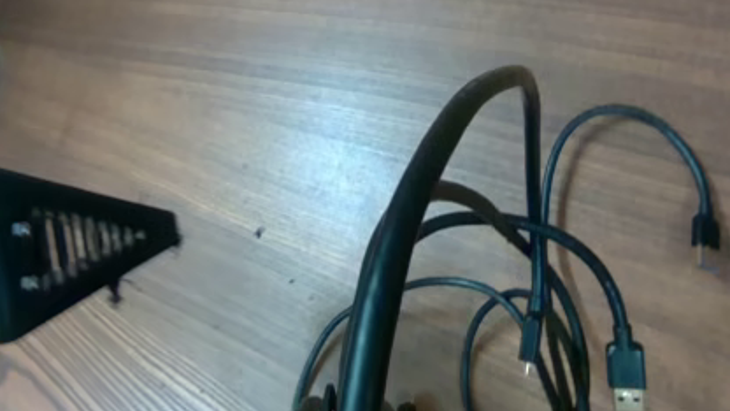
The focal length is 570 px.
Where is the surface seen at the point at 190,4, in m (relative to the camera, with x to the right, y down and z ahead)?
(-0.184, -0.212, 0.599)

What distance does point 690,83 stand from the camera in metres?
0.365

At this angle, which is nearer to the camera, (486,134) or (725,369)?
(725,369)

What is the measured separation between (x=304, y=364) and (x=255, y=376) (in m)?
0.047

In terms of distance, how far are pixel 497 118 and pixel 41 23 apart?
619 millimetres

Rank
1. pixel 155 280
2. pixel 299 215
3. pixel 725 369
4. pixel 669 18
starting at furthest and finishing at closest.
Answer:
pixel 155 280, pixel 299 215, pixel 669 18, pixel 725 369

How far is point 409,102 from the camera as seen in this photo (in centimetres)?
45.1

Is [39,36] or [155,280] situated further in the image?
[39,36]

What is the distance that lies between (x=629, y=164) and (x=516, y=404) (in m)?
0.170

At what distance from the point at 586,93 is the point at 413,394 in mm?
238

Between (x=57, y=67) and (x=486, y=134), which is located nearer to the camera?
(x=486, y=134)

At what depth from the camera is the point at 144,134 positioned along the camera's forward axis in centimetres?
58.0

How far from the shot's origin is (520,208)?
1.289ft

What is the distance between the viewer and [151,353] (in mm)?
503

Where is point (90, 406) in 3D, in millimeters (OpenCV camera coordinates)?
(-258, 189, 521)

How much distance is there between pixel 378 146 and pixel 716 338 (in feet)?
0.852

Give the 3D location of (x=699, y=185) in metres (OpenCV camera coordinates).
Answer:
(0.200, -0.012, 0.345)

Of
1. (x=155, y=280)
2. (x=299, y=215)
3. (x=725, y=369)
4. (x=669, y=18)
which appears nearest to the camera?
(x=725, y=369)

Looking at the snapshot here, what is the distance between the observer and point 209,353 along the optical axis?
476mm

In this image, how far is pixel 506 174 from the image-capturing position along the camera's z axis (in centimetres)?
40.3

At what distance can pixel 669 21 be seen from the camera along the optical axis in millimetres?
381

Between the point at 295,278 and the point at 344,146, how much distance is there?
114 mm

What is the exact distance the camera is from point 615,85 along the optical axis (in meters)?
0.386
